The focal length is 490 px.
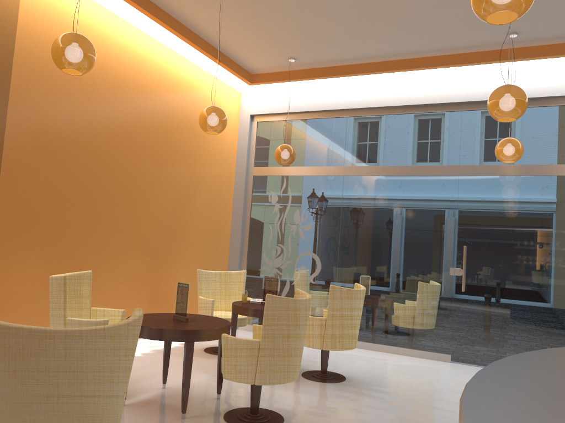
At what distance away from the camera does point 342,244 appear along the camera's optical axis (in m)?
7.25

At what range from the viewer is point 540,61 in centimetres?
605

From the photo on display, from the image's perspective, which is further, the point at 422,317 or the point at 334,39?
the point at 422,317

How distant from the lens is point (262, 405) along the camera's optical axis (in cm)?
420

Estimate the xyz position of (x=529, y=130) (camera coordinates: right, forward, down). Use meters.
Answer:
(3.19, 6.32, -1.04)

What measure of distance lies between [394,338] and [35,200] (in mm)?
4834

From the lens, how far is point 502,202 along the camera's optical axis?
20.9 ft

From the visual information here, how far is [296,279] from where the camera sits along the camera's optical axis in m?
7.50

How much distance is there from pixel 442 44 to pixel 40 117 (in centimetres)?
467

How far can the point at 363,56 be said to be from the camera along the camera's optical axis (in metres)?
6.59

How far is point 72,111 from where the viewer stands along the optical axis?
5.08 meters

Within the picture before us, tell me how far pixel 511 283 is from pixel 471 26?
320cm

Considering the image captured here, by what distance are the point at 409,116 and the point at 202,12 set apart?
10.5 ft

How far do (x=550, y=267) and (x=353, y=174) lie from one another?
2.86m

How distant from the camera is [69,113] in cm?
505

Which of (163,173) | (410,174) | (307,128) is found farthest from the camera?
(307,128)

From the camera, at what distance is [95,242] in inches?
213

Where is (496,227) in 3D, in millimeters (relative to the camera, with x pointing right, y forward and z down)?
(2788, 6380, 205)

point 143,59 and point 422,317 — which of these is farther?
point 422,317

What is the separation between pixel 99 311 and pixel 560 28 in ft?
18.7

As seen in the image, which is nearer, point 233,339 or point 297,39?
point 233,339

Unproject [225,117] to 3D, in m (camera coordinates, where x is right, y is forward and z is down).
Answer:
(-0.59, 5.07, -0.98)

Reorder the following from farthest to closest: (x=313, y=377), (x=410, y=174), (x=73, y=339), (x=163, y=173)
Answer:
(x=410, y=174) → (x=163, y=173) → (x=313, y=377) → (x=73, y=339)
